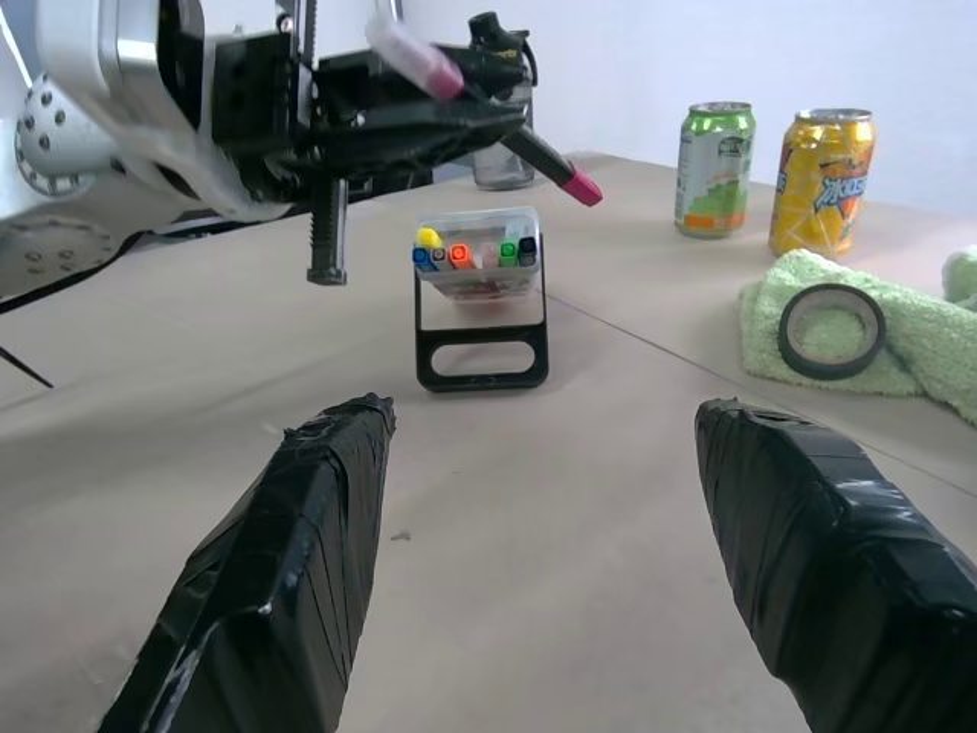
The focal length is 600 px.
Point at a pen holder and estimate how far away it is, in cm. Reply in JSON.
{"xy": [483, 301], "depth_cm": 39.1}
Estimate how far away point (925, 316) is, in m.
0.29
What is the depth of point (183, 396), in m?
0.37
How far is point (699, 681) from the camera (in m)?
0.19
